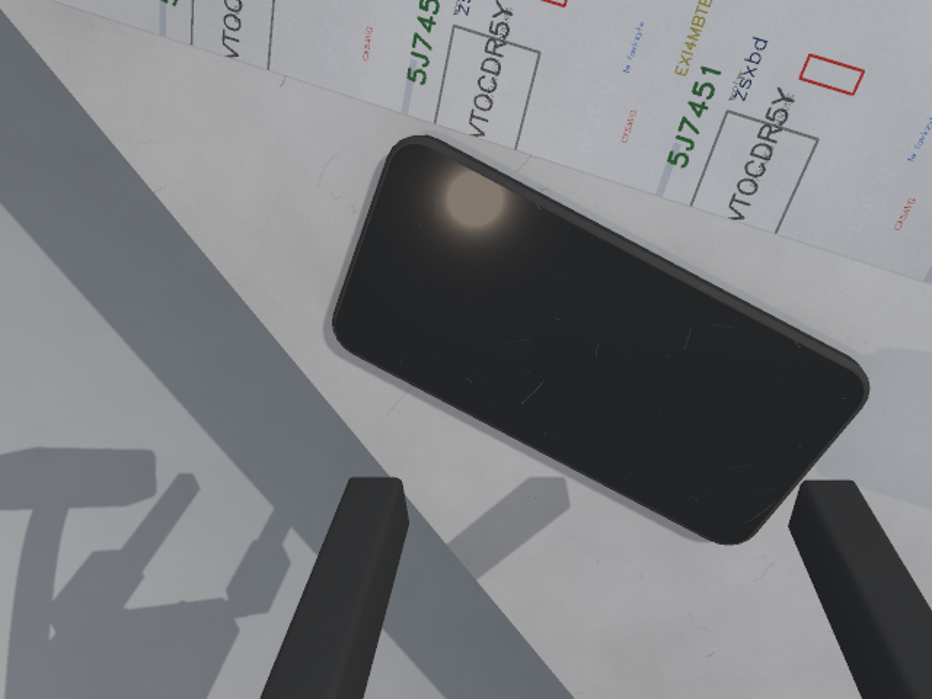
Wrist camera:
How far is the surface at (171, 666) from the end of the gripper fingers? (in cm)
~44.5 cm
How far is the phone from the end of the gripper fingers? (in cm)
~6.3 cm
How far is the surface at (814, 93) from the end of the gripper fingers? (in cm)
~11.4 cm
